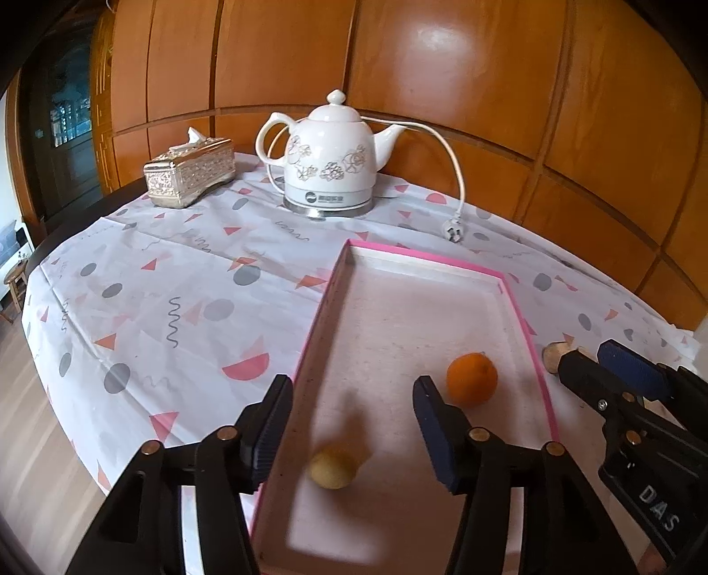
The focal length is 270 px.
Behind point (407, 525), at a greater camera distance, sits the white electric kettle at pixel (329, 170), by 8.6 in.
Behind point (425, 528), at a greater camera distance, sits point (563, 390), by 3.4 in.
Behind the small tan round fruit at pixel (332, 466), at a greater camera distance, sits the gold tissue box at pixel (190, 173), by 9.8 in.
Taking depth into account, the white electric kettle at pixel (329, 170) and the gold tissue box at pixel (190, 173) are 10.3 in apart.
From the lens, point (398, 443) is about 6.3 in away.
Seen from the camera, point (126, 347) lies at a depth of 7.1 in.
